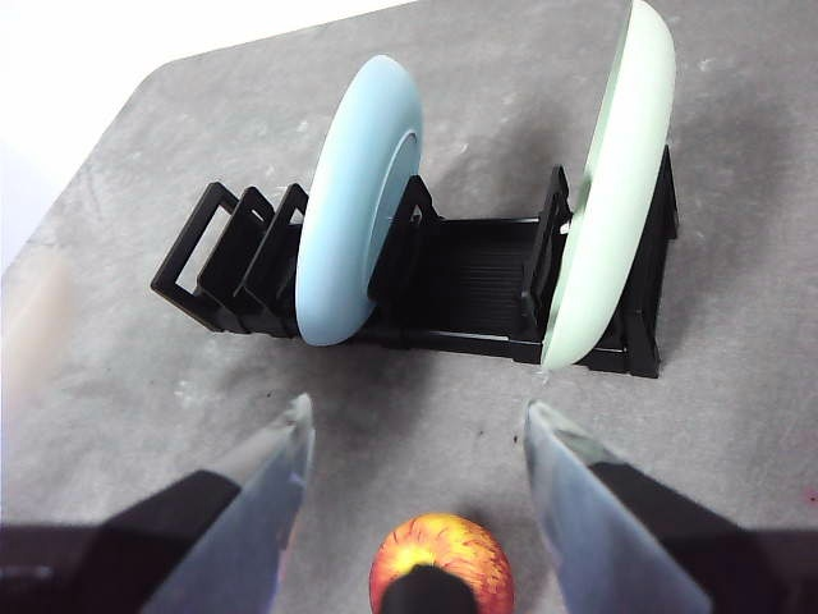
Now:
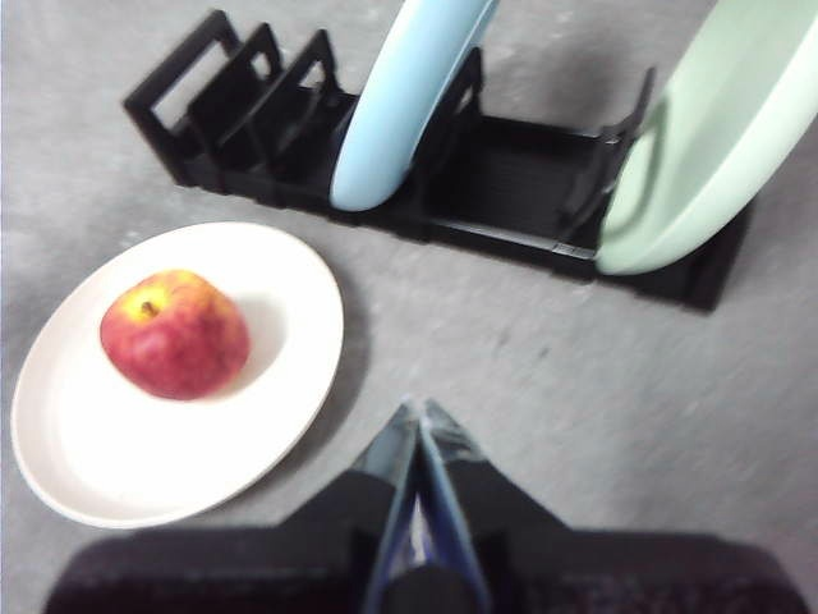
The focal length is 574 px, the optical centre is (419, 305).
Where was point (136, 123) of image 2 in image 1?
[166, 296]
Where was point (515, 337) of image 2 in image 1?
[490, 426]
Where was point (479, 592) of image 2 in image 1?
on the gripper
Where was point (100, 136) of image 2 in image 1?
[150, 298]
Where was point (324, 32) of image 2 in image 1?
[297, 185]
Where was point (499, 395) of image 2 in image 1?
[480, 485]
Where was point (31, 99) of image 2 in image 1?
[95, 274]
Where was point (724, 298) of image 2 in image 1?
[668, 357]
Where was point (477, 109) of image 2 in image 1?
[434, 217]
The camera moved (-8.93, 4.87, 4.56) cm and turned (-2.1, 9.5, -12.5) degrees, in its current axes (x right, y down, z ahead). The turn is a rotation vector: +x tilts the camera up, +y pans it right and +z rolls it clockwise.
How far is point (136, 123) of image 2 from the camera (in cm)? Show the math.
In image 1: (166, 296)
Lens distortion: small
Corrected for the turn = (166, 296) rotated by (2.1, -9.5, 12.5) degrees = (53, 202)
Disparity in x = 53 − 136 = -83 px
Pixels from centre = 53 − 419 = -366 px
Depth = (focal length × move right − pixels from centre × move ahead) ÷ disparity = (574 × (-8.93) − (-366) × 4.56) ÷ (-83) = (-5125.82 − (-1668.96)) ÷ (-83) = -3456.86 ÷ (-83) = 41.6 cm
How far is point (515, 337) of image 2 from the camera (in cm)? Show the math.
In image 1: (490, 426)
Lens distortion: small
Corrected for the turn = (490, 426) rotated by (2.1, -9.5, 12.5) degrees = (370, 406)
Disparity in x = 370 − 515 = -145 px
Pixels from centre = 370 − 419 = -49 px
Depth = (focal length × move right − pixels from centre × move ahead) ÷ disparity = (574 × (-8.93) − (-49) × 4.56) ÷ (-145) = (-5125.82 − (-223.44)) ÷ (-145) = -4902.38 ÷ (-145) = 33.8 cm
